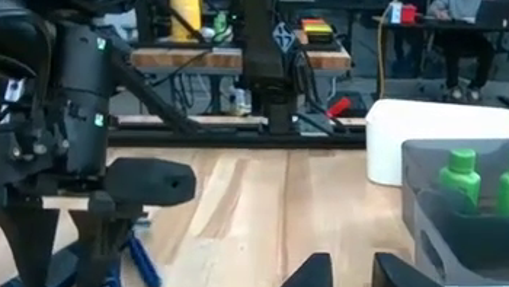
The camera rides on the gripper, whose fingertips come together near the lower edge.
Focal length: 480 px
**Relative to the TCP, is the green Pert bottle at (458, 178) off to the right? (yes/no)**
Yes

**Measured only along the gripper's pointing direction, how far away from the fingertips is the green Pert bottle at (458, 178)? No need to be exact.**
About 30 cm

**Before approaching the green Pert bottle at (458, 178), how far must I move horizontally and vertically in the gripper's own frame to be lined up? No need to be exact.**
Right: 11 cm / down: 8 cm

